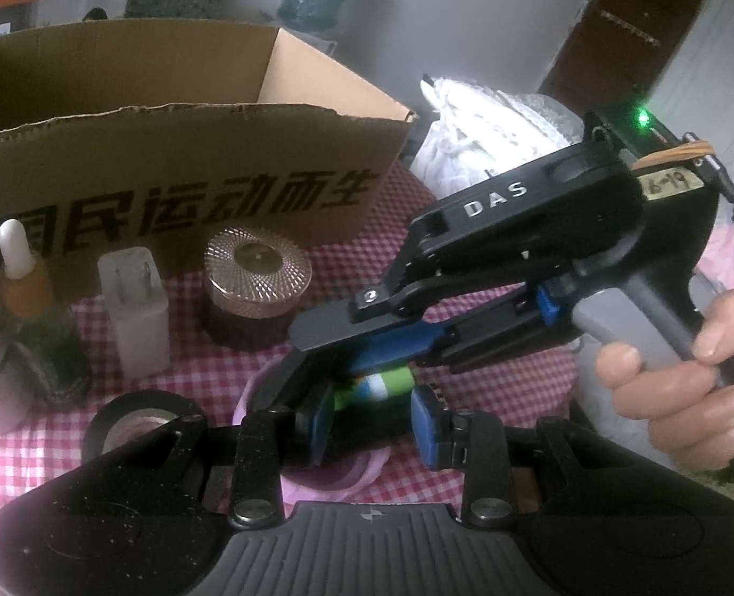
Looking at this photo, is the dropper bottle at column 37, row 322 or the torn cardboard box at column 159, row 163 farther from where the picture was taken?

Looks like the torn cardboard box.

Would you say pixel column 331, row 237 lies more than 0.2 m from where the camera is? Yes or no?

Yes.

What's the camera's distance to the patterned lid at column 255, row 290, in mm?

The camera is 181 mm from the patterned lid at column 255, row 290.

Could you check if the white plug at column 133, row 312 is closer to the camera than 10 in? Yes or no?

Yes.

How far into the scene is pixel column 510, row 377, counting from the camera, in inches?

The camera is 10.4 in from pixel column 510, row 377.

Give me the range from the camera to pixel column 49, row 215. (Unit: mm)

The depth is 132 mm.

